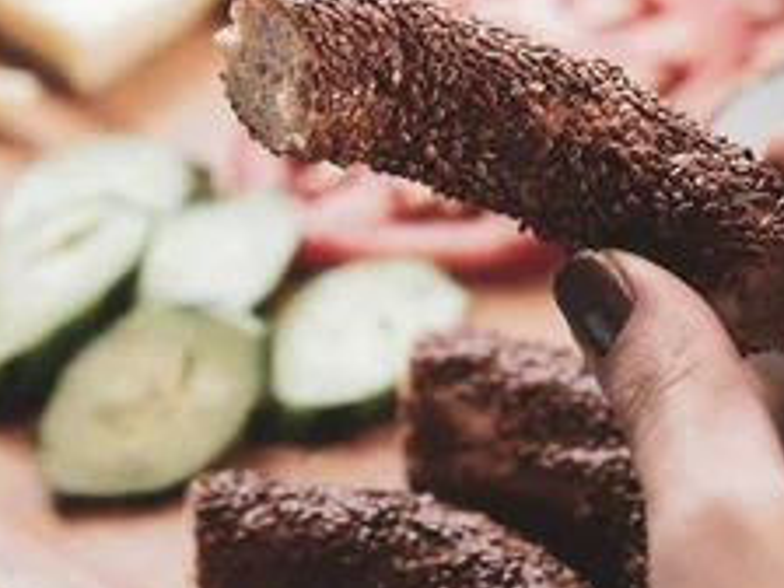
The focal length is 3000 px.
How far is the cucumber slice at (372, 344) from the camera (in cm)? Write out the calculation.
Endpoints: (272, 322), (464, 320)
True size ≈ 3.9 cm
Apparent size = sqrt((464 - 272)^2 + (322 - 320)^2) = 192 px
Depth = focal length * true size / apparent size = 3000 * 3.9 / 192 = 60.9 cm
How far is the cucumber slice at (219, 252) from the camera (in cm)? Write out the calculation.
Endpoints: (144, 255), (296, 254)
True size ≈ 3.2 cm
Apparent size = sqrt((296 - 144)^2 + (255 - 254)^2) = 152 px
Depth = focal length * true size / apparent size = 3000 * 3.2 / 152 = 63.2 cm
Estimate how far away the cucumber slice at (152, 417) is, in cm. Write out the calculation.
Endpoints: (45, 406), (258, 404)
True size ≈ 4.2 cm
Apparent size = sqrt((258 - 45)^2 + (406 - 404)^2) = 213 px
Depth = focal length * true size / apparent size = 3000 * 4.2 / 213 = 59.2 cm
